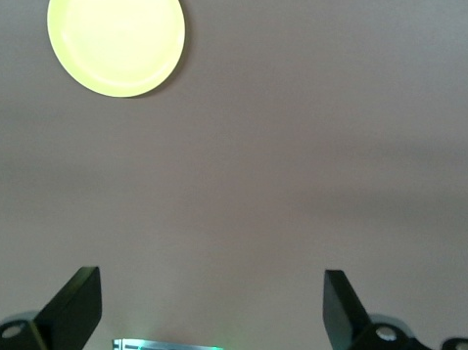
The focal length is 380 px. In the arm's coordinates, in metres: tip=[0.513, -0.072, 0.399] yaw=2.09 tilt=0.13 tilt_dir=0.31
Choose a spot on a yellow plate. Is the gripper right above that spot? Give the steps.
Yellow plate: pixel (116, 18)
Going straight down, the gripper lands at: (238, 117)
Error right in the picture: about -0.164 m
Error up in the picture: about 0.140 m
Picture right, in the arm's axes = (cos(yaw), sin(yaw)) = (cos(2.09), sin(2.09)) = (-0.496, 0.868)
Picture up, in the arm's axes = (-sin(yaw), cos(yaw)) = (-0.868, -0.496)
Move = error right * picture right + error up * picture up = -0.164 * (-0.496, 0.868) + 0.140 * (-0.868, -0.496) = (-0.040, -0.212) m
Target = tip + move = (0.513, -0.072) + (-0.040, -0.212) = (0.473, -0.284) m
Length of the move = sqrt((-0.040)^2 + (-0.212)^2) = 0.216 m
Lined up (within 0.02 m)? 0.216 >= 0.02, so no
